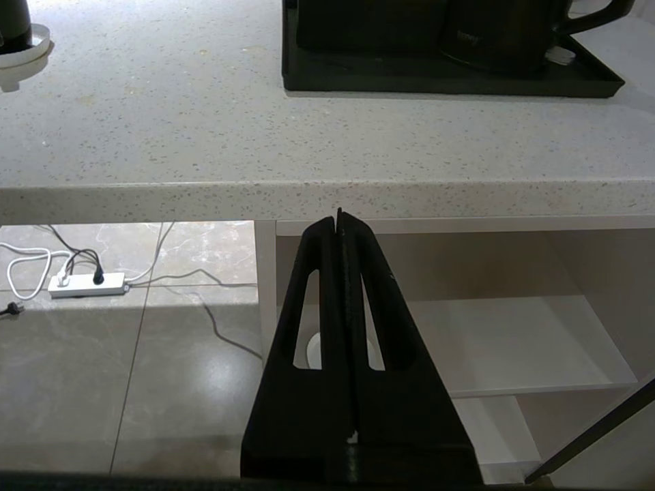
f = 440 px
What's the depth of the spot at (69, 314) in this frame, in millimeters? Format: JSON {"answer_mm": 1169}
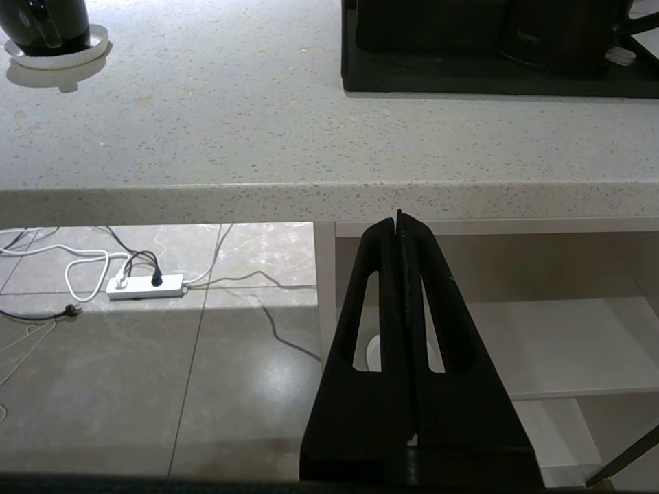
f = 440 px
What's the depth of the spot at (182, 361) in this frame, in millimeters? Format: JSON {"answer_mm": 1153}
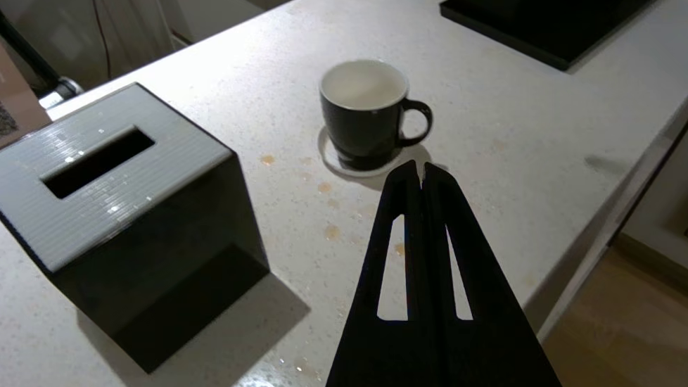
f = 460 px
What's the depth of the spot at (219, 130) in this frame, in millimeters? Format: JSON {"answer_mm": 577}
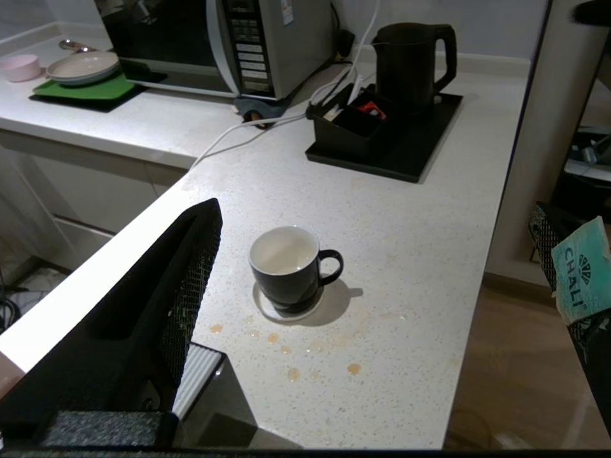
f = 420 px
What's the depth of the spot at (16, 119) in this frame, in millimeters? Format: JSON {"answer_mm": 1165}
